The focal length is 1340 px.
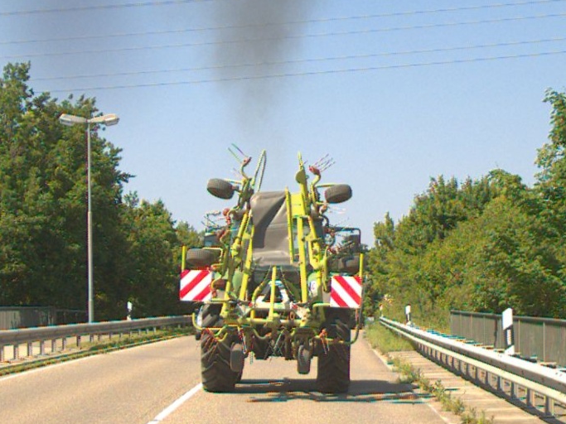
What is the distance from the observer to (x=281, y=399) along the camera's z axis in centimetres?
1942

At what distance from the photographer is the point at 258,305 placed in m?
18.6

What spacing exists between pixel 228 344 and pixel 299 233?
219cm

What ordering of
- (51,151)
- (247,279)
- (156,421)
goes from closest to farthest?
1. (156,421)
2. (247,279)
3. (51,151)

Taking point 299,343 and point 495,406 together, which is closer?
point 495,406

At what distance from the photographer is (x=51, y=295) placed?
58092 millimetres

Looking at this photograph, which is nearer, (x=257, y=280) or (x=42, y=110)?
(x=257, y=280)

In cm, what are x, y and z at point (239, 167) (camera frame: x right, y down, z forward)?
(-62, -59, 1896)

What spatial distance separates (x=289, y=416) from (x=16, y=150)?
38.2m

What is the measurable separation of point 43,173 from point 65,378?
2954cm

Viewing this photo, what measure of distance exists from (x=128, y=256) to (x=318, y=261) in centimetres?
5841

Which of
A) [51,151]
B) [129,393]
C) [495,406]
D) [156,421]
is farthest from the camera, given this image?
[51,151]

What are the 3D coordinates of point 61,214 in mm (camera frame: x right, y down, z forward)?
(-8885, 97, 53948)

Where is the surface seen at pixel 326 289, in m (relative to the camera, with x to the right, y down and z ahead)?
(0.62, 1.07, 19.32)

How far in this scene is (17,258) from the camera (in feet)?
164

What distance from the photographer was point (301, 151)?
752 inches

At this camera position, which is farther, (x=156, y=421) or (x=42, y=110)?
(x=42, y=110)

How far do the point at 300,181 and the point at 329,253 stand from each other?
1.11 metres

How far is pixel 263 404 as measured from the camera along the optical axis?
1871 cm

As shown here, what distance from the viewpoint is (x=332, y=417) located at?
54.3 feet

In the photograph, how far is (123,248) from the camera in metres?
76.6

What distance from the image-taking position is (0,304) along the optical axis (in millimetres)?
50059

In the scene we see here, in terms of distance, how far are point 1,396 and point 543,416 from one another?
8.41 meters
